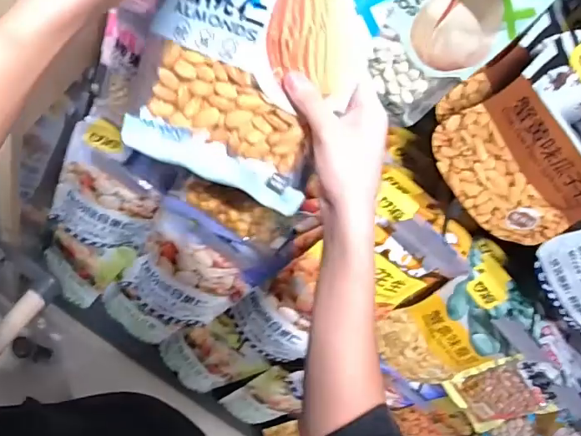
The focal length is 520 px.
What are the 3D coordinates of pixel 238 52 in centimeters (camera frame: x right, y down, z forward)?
(-3.3, -12.6, 38.0)

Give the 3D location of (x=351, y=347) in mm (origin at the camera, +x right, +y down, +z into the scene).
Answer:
(54, 103, 415)

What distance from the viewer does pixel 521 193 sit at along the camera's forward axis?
0.49 m

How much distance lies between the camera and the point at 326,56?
37.5 centimetres

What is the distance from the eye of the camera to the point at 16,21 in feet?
0.69

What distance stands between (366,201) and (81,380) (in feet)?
4.32

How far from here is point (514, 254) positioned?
0.68m

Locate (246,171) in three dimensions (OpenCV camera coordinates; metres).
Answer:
(-0.037, -0.039, 0.434)

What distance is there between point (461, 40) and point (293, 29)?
155 millimetres

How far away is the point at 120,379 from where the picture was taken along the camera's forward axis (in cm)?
149.1

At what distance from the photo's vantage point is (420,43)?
16.73 inches

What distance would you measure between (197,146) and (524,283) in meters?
0.51

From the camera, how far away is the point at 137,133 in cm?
42.8

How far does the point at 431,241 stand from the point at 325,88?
24.5cm

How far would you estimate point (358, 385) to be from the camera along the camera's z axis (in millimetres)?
424

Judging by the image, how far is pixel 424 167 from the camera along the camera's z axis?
0.64 meters
